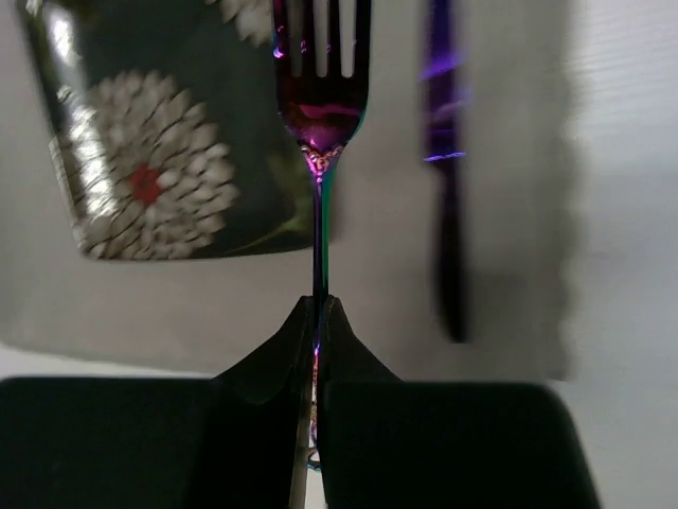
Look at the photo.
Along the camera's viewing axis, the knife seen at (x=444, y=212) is 228 mm out.
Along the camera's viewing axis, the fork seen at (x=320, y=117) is 122 mm out.
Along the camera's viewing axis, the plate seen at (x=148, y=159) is 278 mm out.
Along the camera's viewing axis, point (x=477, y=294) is 234 mm out.
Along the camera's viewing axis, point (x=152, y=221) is 286 mm out.
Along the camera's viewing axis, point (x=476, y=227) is 224 mm out.
